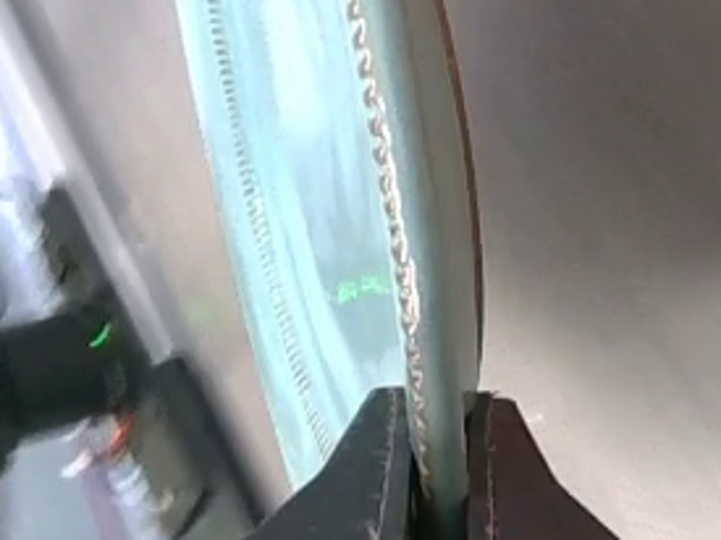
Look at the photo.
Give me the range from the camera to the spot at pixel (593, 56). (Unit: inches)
Roughly 10.4 inches.
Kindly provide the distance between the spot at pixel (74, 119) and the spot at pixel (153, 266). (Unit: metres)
Roughly 0.099 metres.
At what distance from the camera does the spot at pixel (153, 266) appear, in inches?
Roughly 20.0 inches.
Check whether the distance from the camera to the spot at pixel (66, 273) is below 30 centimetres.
No.
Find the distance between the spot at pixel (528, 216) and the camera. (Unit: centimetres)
Roughly 29.5 centimetres.
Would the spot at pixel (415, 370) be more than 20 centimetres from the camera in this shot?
No.
